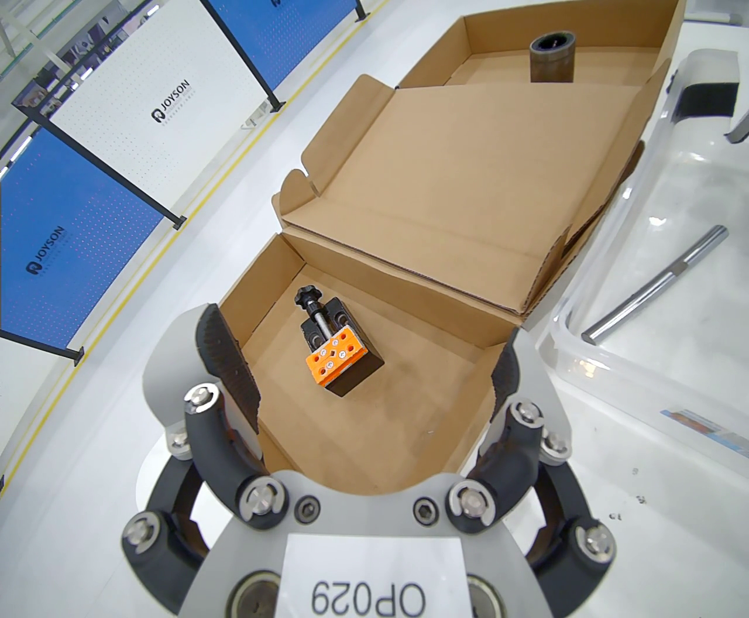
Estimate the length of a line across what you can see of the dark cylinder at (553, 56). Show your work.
True span: about 5.1 cm
Endpoints: (529, 56), (574, 56)
Span in pixels = 574 - 529 = 45 px
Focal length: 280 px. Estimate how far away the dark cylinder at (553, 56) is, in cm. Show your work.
Depth = focal length * true span / span in pixels = 280 * 5.1 / 45 = 31.7 cm
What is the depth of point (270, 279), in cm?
38.0
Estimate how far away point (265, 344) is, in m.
0.372
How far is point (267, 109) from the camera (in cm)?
251.0
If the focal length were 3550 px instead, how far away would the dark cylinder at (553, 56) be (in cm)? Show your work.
Depth = focal length * true span / span in pixels = 3550 * 5.1 / 45 = 402.3 cm
